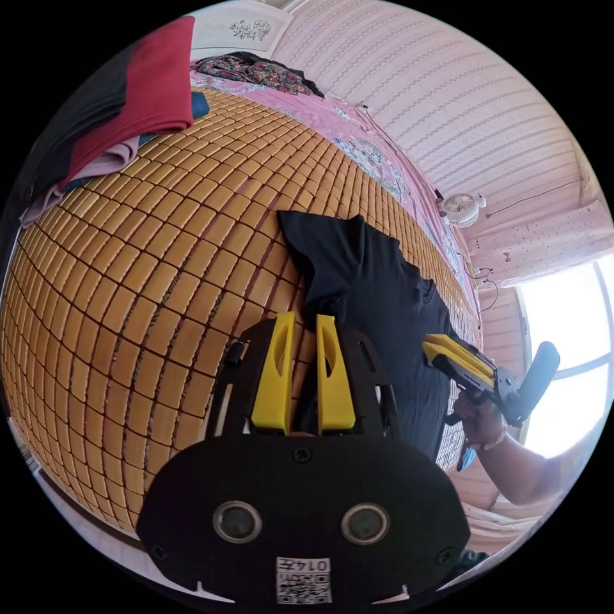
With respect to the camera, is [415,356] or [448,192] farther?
[448,192]

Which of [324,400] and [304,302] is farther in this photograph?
[304,302]

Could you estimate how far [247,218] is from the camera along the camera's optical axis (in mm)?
186

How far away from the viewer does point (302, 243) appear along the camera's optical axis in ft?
0.715

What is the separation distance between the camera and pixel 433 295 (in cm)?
41.7

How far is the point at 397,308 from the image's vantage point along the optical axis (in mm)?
307

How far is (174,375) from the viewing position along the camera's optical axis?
0.122 m

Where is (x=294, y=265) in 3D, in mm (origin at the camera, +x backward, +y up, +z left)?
(-208, 55, 18)

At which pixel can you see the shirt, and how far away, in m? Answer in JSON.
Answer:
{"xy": [371, 288], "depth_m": 0.275}

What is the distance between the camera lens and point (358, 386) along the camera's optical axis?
0.073m

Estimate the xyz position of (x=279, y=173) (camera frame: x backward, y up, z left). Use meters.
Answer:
(-0.223, 0.212, 0.047)

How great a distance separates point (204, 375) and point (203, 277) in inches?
3.56

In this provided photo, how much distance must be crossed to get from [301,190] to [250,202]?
93 mm

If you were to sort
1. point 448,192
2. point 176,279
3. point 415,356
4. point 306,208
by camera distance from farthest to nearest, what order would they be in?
point 448,192, point 415,356, point 306,208, point 176,279

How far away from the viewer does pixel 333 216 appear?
0.266 m

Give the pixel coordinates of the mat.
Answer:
[147, 256]

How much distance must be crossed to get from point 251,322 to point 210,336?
0.137 ft

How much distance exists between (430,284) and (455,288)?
323 mm

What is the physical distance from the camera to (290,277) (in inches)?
7.98
